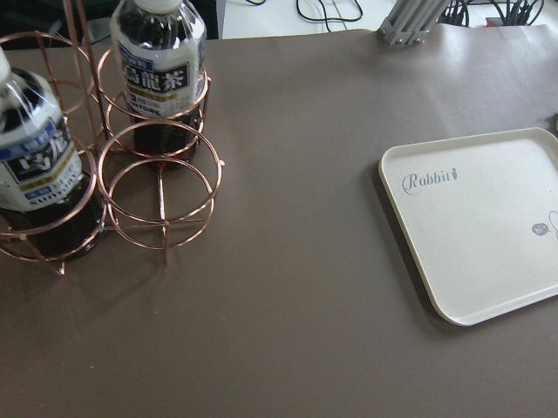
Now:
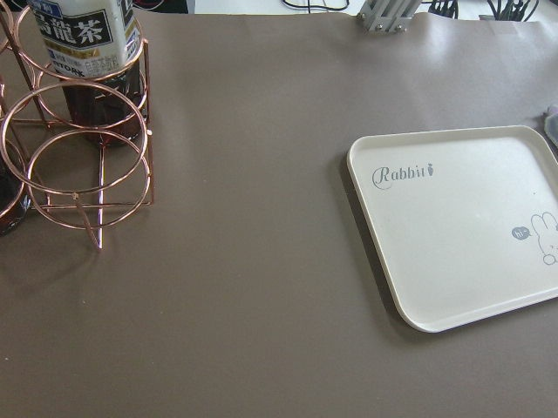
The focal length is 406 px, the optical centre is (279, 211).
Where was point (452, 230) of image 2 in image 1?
[477, 230]
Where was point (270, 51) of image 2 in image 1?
[301, 70]
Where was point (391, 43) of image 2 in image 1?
[410, 55]
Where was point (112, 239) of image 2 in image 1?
[176, 254]
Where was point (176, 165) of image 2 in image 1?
[226, 182]
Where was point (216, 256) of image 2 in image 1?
[269, 265]
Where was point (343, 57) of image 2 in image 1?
[367, 72]
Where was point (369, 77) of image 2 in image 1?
[392, 89]
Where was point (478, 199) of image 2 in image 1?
[499, 200]
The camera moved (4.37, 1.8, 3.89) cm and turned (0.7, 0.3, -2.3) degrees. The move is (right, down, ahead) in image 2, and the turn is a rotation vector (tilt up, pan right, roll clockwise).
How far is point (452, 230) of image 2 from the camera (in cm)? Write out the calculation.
In image 1: (477, 230)
Lens distortion: small
Without the rotation = (477, 230) rotated by (-0.7, -0.3, 2.3) degrees = (474, 243)
Disparity in x = 474 - 452 = 22 px
Pixels from centre = 474 - 279 = 195 px
Depth = (focal length · move right - pixels from centre · move ahead) / disparity = (406 · 4.37 - 195 · 3.89) / 22 = (1774.22 - 758.55) / 22 = 1015.67 / 22 = 46.2 cm
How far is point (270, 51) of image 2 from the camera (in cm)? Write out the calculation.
In image 1: (301, 70)
Lens distortion: small
Without the rotation = (301, 70) rotated by (-0.7, -0.3, 2.3) degrees = (304, 77)
Disparity in x = 304 - 270 = 34 px
Pixels from centre = 304 - 279 = 25 px
Depth = (focal length · move right - pixels from centre · move ahead) / disparity = (406 · 4.37 - 25 · 3.89) / 34 = (1774.22 - 97.25) / 34 = 1676.97 / 34 = 49.3 cm
